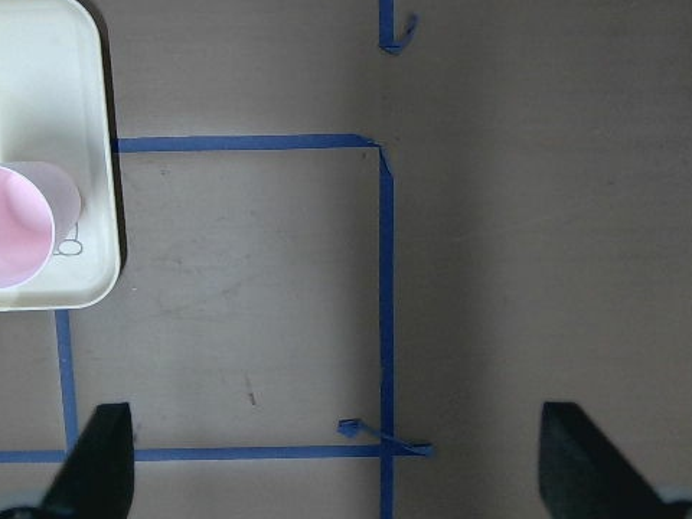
Q1. How big is the sideways gap from the hand to the paper cup at (0, 216), and which way in cm?
A1. For the paper cup at (0, 216): 21.7 centimetres left.

Q2. Report the distance the paper cup at (0, 216) lies ahead of the fingertips along the gripper's heading. I need it in cm.
A2. 30.6 centimetres ahead.

